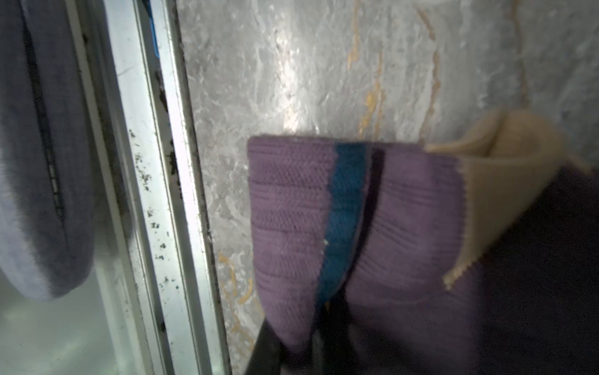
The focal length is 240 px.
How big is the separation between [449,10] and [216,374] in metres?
0.186

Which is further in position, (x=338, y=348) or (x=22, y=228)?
(x=22, y=228)

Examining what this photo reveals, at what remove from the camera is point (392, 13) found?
0.249ft

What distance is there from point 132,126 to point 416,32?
0.432 feet

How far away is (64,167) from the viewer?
0.342ft

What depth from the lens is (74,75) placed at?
0.106 meters

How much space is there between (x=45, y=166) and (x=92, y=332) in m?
0.124

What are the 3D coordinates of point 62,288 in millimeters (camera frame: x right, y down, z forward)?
(-114, 45, 113)

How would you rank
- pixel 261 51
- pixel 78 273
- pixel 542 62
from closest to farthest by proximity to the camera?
1. pixel 542 62
2. pixel 261 51
3. pixel 78 273

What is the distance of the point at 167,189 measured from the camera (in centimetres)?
12.1

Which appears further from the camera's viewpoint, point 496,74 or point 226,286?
point 226,286

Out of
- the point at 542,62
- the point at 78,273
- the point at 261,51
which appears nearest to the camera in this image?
the point at 542,62

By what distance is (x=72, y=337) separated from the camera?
173mm

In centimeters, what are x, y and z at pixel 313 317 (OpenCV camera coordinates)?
(0.4, 3.8, 7.6)

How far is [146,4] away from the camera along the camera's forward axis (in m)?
0.104

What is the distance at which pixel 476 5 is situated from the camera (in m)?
0.069

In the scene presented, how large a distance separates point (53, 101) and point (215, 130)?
2.76 inches

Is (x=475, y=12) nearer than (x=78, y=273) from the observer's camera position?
Yes

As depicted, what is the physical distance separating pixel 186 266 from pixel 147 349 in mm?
68

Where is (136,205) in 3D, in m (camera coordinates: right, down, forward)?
(-0.090, 0.009, 0.129)

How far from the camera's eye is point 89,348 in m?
0.167

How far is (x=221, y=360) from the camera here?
0.432ft

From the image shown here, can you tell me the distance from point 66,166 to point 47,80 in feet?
0.115
